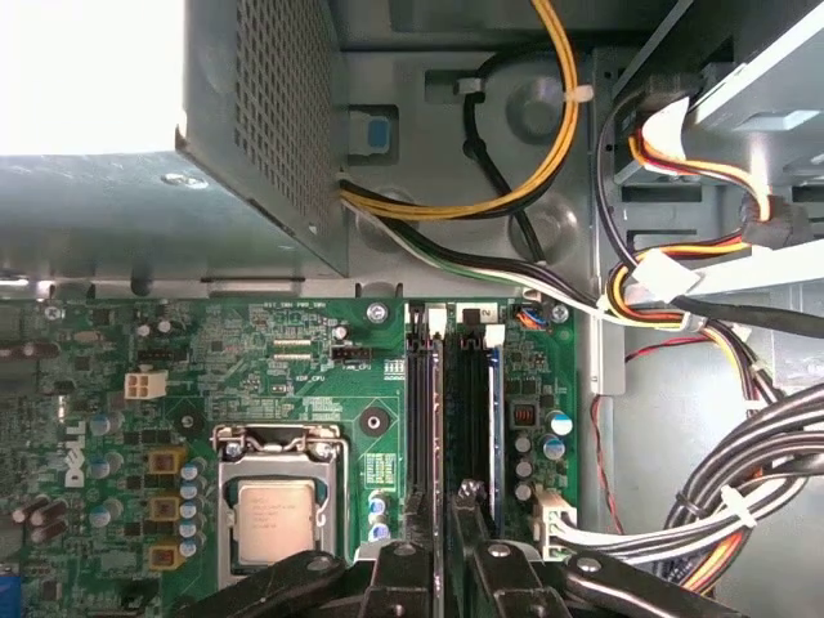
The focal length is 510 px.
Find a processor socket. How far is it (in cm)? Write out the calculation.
Location: (273, 516)
Edges: (236, 523), (315, 522)
Size in pixels = sqrt((315 - 236)**2 + (523 - 522)**2) = 79 px
Actual size ~ 3.0 cm
Distance from the camera = focal length * actual size / size in pixels = 510 * 3.0 / 79 = 19.4 cm
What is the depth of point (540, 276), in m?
0.198
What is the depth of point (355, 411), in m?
0.203
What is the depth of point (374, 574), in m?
0.097
